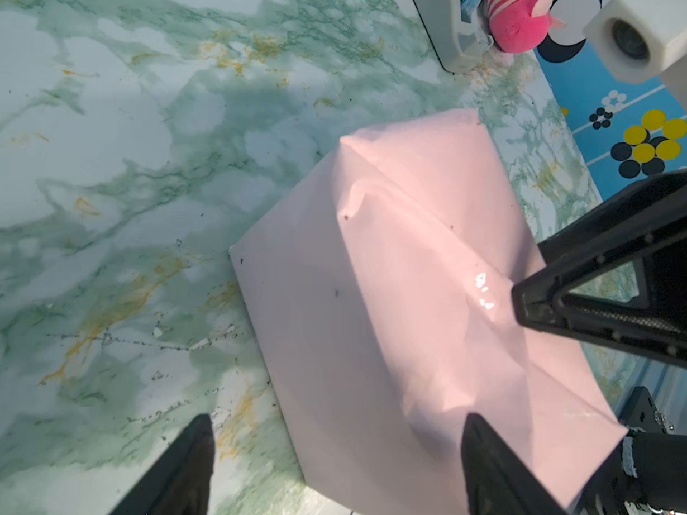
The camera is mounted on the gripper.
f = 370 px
What lateral correction lines the TCP up with the pink paper located at x=381, y=266?
=> 15 mm right
In gripper-forward terms, how far away is the pink paper located at x=381, y=266 from the tips?
=> 35 mm
